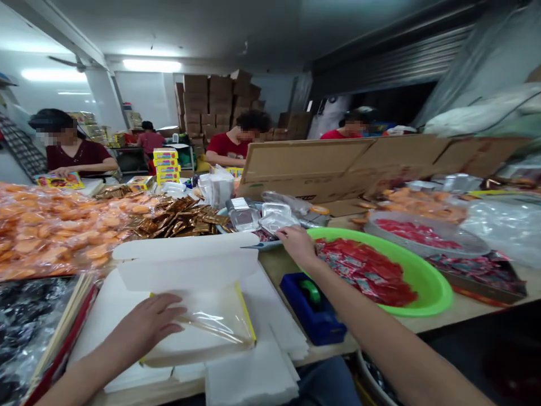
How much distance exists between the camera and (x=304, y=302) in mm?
418

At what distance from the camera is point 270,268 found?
1.817 ft

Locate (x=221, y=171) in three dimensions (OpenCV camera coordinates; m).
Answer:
(-0.206, -0.176, 0.714)

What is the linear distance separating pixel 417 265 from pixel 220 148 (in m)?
1.203

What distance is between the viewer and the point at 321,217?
74.0 centimetres

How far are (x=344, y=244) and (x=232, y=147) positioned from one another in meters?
1.064

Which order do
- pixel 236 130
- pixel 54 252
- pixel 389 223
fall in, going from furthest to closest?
pixel 236 130
pixel 389 223
pixel 54 252

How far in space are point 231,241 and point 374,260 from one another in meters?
0.459

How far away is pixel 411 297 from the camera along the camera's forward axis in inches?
20.75

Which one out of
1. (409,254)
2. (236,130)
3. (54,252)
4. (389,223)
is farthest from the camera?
(236,130)

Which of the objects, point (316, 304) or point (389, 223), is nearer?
point (316, 304)

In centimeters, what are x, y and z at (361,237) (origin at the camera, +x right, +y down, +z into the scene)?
(25.8, 13.8, 65.2)

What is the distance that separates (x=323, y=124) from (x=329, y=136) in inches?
257.67

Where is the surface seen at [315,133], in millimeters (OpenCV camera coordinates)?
(1830, -4089, 8690)

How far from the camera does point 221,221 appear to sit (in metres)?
0.535

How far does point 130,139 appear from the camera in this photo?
278.1cm

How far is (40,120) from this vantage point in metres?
0.605

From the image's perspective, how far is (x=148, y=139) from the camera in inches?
89.13

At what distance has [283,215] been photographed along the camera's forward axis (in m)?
0.672

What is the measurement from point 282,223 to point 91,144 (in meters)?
1.396

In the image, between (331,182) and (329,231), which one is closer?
(329,231)

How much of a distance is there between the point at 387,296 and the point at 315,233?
0.768 feet
